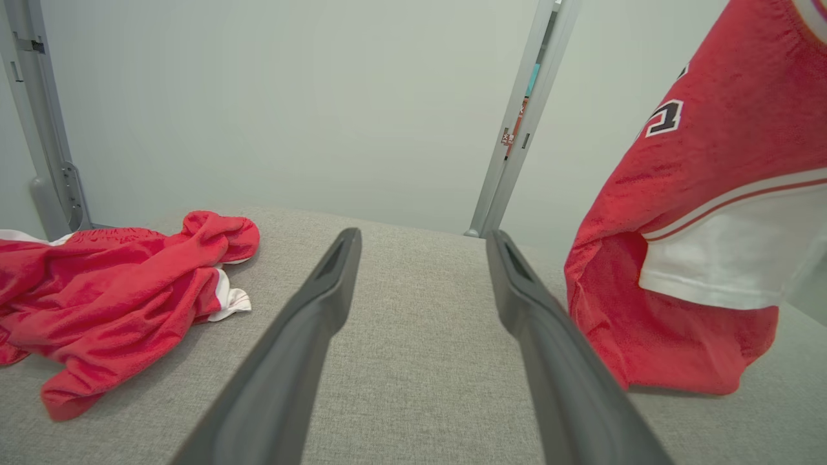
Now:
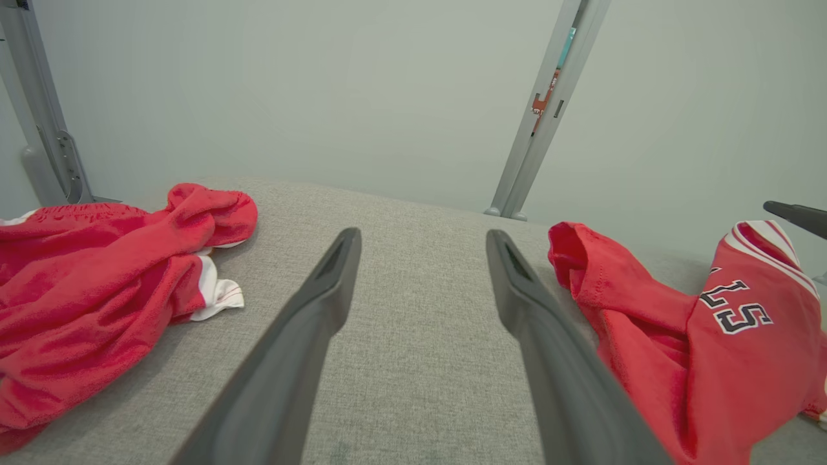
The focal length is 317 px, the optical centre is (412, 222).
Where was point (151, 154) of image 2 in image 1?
[151, 184]
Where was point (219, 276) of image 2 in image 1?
[231, 286]
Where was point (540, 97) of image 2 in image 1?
[509, 130]
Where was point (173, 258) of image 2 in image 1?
[198, 269]
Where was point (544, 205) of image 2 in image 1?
[517, 227]
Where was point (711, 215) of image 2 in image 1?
hidden
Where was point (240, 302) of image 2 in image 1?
[248, 306]
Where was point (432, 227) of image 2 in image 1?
[410, 246]
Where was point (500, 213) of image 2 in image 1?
[478, 234]
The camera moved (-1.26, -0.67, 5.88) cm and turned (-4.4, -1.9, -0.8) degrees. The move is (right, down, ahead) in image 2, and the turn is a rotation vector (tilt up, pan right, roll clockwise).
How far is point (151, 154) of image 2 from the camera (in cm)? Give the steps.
Match in image 1: (151, 184)
Lens distortion: small
Corrected for the turn = (151, 184) rotated by (4.4, 1.9, 0.8) degrees = (166, 157)
Shift in x = 166 - 151 = 15 px
Pixels from centre = 166 - 412 = -246 px
Depth = (focal length × move right - pixels from centre × move ahead) / shift = (317 × (-1.26) - (-246) × 5.88) / 15 = (-399.42 - (-1446.48)) / 15 = 1047.06 / 15 = 69.8 cm
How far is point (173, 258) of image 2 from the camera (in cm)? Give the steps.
Match in image 1: (198, 269)
Lens distortion: small
Corrected for the turn = (198, 269) rotated by (4.4, 1.9, 0.8) degrees = (214, 241)
Shift in x = 214 - 173 = 41 px
Pixels from centre = 214 - 412 = -198 px
Depth = (focal length × move right - pixels from centre × move ahead) / shift = (317 × (-1.26) - (-198) × 5.88) / 41 = (-399.42 - (-1164.24)) / 41 = 764.82 / 41 = 18.7 cm
